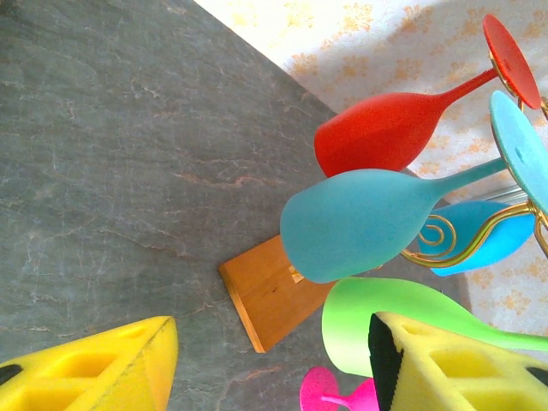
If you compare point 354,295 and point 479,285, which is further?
point 479,285

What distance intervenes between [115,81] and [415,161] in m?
0.690

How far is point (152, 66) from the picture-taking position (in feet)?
1.518

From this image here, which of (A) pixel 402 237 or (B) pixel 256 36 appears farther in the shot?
(B) pixel 256 36

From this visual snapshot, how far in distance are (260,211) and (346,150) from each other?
0.212 m

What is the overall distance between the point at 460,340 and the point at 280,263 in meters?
0.401

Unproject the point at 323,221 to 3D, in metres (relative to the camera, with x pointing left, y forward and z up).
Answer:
(-0.039, 0.248, -0.011)

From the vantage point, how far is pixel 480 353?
6.7cm

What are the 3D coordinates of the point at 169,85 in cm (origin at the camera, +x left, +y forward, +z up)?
(14.0, 47.0, 17.0)

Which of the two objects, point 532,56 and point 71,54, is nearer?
point 71,54

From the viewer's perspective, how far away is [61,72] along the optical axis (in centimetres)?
38.1

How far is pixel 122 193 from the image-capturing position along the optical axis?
0.383 metres

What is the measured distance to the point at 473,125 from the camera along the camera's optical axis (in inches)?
27.82

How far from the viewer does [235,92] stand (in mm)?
549

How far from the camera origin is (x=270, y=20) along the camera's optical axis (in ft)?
1.864

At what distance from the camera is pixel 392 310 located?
0.816ft

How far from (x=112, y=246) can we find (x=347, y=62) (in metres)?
0.510
